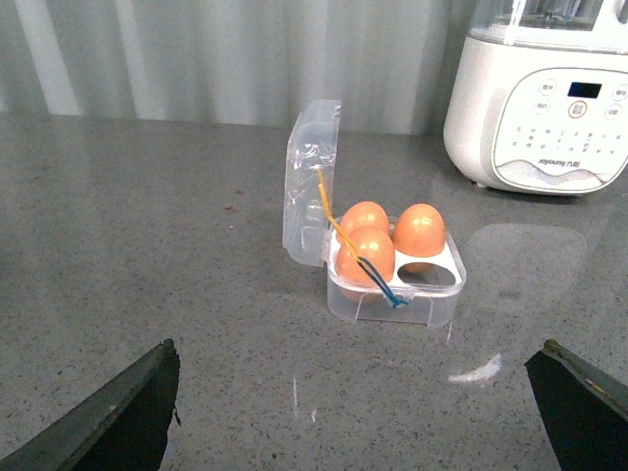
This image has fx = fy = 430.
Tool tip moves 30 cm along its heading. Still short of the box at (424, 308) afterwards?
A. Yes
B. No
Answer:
B
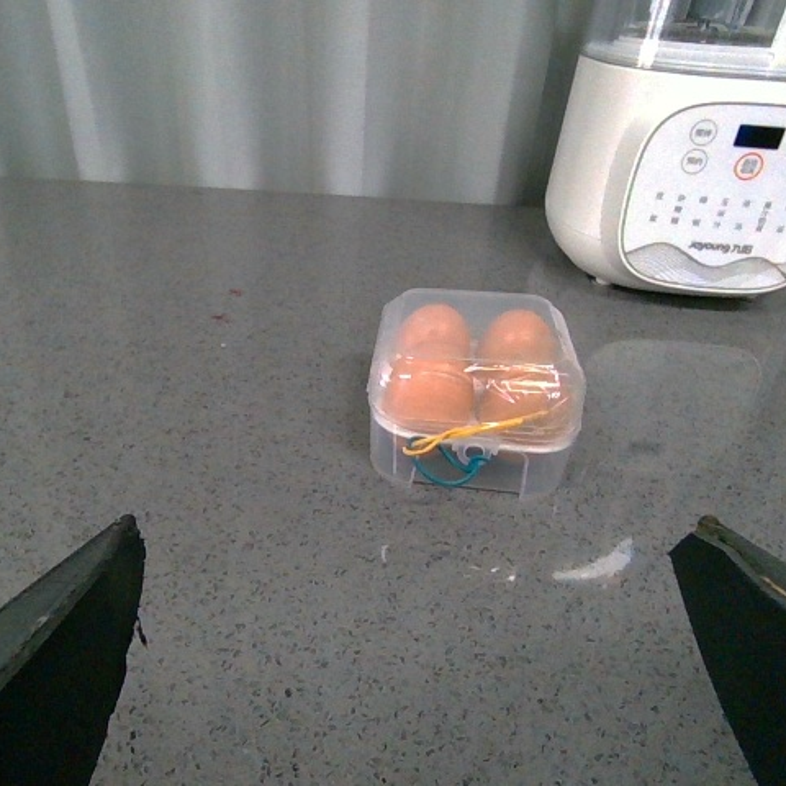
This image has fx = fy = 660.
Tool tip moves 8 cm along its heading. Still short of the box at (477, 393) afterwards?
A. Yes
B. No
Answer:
A
